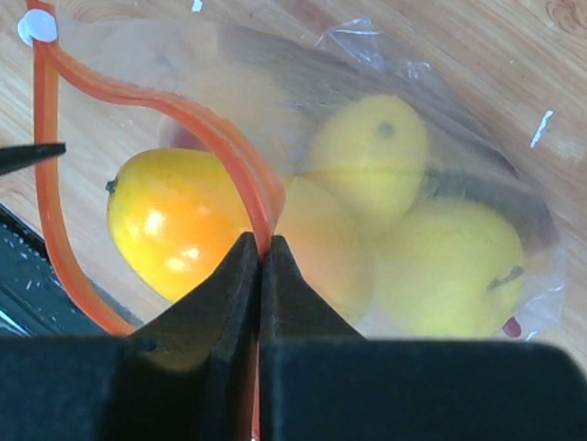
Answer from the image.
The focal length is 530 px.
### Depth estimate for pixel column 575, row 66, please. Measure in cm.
33.7 centimetres

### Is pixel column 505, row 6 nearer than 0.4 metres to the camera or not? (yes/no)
Yes

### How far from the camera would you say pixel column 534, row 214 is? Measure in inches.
13.9 inches

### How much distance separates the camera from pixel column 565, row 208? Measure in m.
0.355 metres

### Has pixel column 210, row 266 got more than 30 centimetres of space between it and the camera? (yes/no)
No

